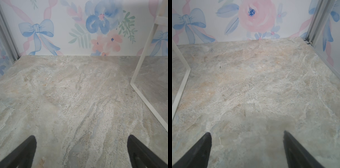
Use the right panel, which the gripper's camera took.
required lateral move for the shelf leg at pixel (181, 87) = Left
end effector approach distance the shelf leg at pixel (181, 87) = 6 in
